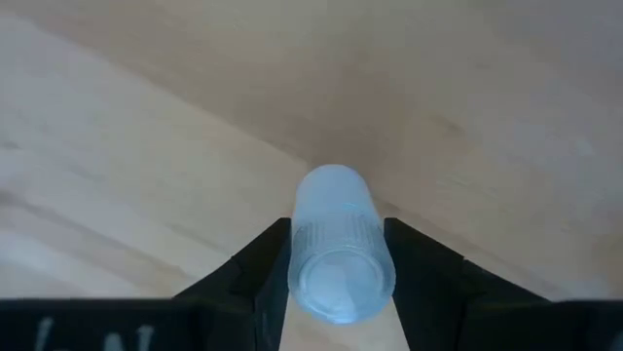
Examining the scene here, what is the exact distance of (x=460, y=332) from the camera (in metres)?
0.063

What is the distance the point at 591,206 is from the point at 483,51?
0.092 metres

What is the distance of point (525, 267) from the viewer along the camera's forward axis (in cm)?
16.3

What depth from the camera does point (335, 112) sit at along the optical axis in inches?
5.67

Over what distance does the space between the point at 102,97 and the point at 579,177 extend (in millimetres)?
228

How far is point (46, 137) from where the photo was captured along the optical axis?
16.2 centimetres

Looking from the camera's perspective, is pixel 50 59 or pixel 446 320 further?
pixel 50 59

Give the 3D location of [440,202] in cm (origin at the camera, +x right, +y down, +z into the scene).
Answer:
(6.4, 1.4, 15.4)

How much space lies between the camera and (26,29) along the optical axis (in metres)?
0.144

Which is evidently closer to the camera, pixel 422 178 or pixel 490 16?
pixel 490 16

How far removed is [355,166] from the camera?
15.2 centimetres

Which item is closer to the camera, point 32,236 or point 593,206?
point 593,206

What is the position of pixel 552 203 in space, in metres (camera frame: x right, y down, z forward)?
(0.116, 0.014, 0.149)

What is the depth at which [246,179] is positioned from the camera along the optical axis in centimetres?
16.0

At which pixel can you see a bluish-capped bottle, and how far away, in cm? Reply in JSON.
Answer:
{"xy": [339, 248], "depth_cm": 8.8}

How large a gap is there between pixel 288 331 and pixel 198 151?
12.1cm

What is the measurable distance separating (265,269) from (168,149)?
115mm

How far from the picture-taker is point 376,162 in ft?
0.493
